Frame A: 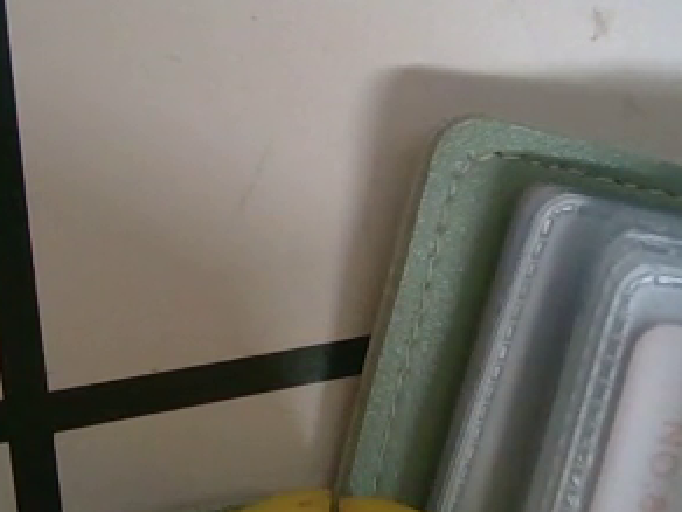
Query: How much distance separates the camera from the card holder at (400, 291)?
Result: Close to 3.7 inches.
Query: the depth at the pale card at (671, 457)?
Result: 3.7 inches.
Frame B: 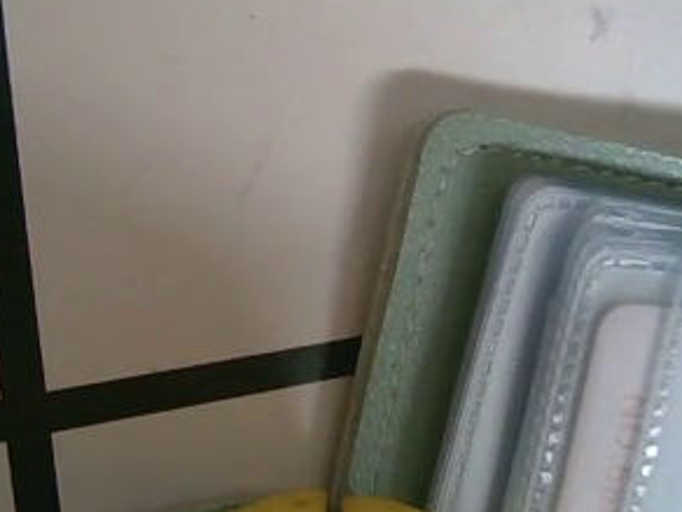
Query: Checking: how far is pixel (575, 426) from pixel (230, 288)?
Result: I get 1.5 inches.
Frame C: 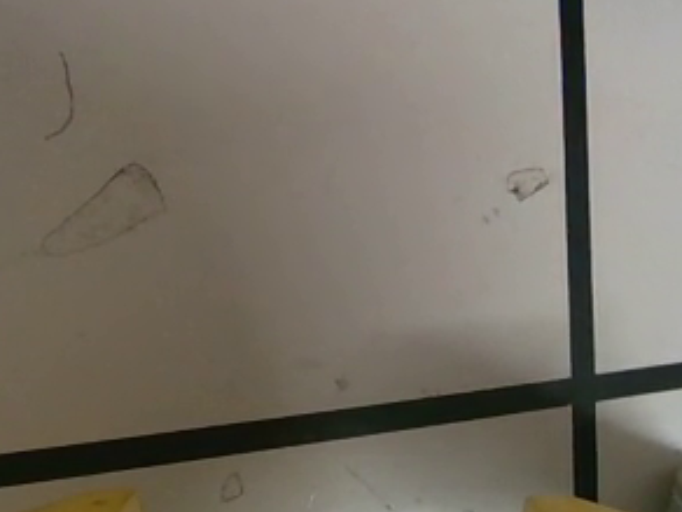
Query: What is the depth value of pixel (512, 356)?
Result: It's about 5.1 inches away.
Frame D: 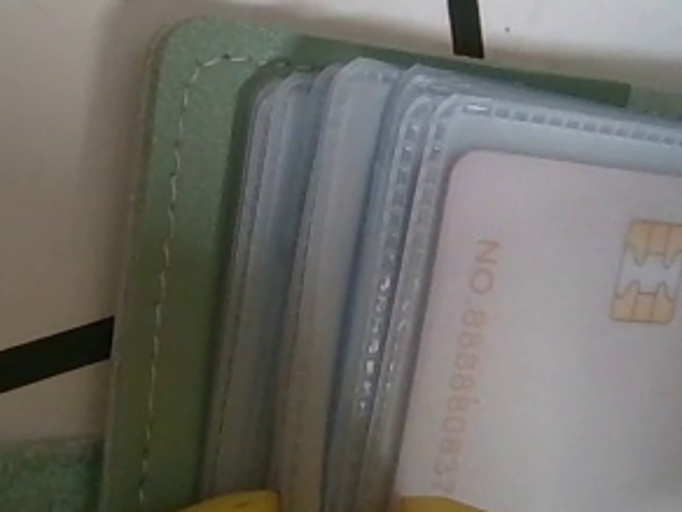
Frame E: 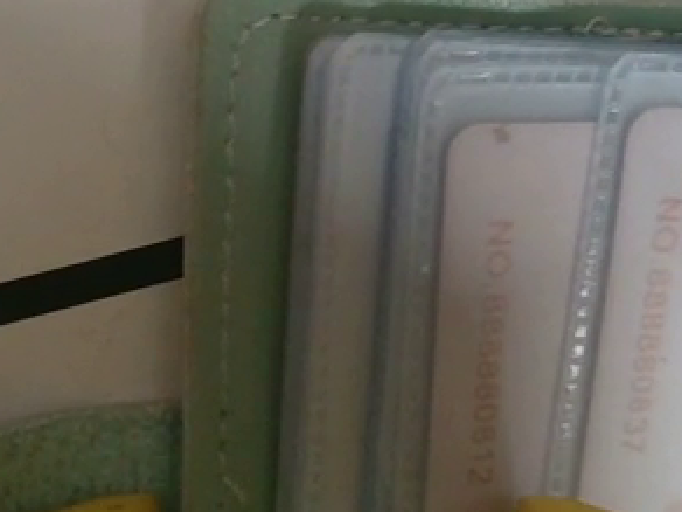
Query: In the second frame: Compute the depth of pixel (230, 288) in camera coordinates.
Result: The depth is 3.5 inches.
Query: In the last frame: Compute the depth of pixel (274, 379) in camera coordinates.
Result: It's roughly 3.5 inches from the lens.
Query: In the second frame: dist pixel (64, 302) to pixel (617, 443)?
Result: They're about 2.3 inches apart.
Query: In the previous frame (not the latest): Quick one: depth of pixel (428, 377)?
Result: It's roughly 3.6 inches from the lens.
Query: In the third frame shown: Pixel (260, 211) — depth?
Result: 4.6 inches.
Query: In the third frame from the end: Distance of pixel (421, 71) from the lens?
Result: Around 4.8 inches.
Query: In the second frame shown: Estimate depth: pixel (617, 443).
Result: Somewhere near 3.9 inches.
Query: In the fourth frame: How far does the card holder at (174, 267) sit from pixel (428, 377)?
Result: Close to 1.1 inches.
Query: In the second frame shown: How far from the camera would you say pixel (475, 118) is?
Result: Close to 3.8 inches.
